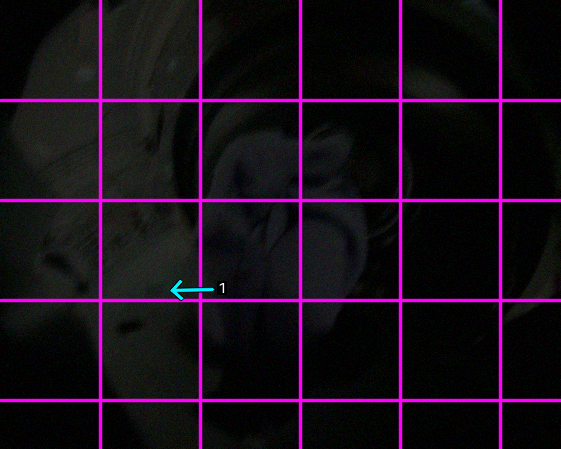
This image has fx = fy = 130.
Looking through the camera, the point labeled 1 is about 84.5 centimeters away.
